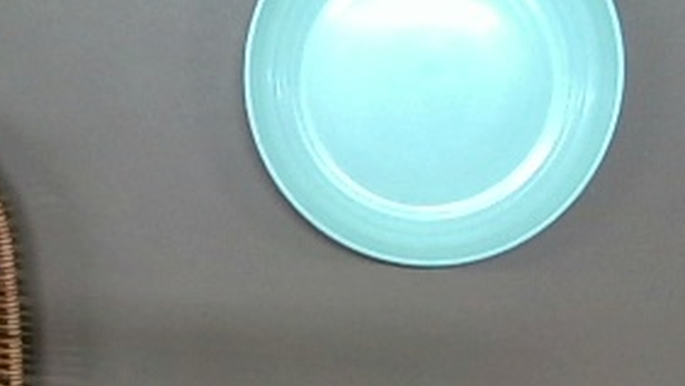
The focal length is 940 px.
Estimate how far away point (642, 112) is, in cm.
51.6
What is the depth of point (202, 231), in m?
0.53
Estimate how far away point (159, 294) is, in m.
0.53
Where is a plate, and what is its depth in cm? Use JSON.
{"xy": [436, 69], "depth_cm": 50.5}
